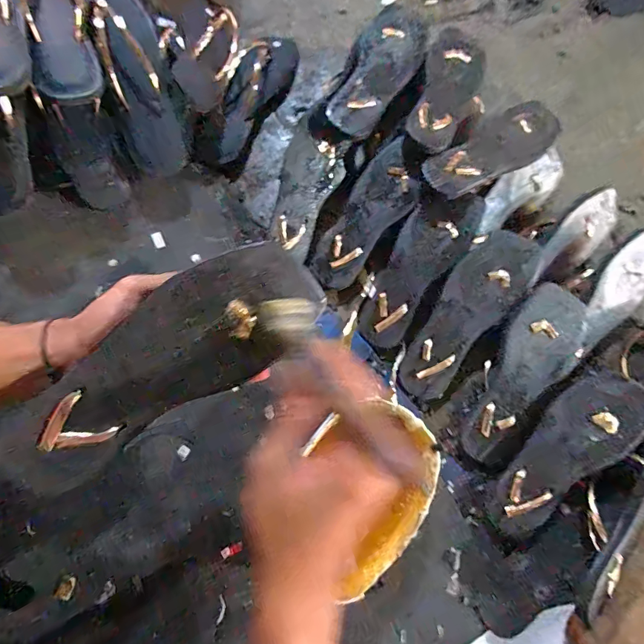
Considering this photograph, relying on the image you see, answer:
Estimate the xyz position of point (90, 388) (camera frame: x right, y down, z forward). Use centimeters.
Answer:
(-15.4, 4.5, 26.3)

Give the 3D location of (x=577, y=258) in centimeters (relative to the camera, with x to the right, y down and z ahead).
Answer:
(36.8, -9.2, 56.8)

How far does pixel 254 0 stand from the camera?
2.296ft

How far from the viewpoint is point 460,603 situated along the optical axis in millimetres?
447

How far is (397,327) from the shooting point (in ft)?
1.760

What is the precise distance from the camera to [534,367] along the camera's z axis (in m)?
0.494

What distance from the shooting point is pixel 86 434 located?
0.862 ft

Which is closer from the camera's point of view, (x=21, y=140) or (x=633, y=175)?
(x=21, y=140)

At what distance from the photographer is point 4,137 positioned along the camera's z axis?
47.6 centimetres

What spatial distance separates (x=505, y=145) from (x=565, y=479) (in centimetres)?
43.4

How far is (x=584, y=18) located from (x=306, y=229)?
68.3 cm

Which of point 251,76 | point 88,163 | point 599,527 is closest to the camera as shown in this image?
point 599,527

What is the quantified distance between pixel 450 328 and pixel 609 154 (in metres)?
0.432

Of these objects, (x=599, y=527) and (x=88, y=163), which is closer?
(x=599, y=527)

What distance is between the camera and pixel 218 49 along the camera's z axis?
0.572 metres

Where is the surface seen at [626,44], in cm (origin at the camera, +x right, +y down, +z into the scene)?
(54.2, -49.4, 70.3)

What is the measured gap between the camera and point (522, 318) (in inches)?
19.61

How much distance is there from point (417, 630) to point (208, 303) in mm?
424

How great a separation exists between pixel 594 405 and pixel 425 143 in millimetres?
388

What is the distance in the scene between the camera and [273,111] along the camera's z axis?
635 millimetres

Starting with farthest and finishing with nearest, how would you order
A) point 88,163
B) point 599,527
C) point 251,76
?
point 251,76 > point 88,163 > point 599,527

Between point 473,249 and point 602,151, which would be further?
point 602,151

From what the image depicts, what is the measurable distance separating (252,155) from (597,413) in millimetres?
585
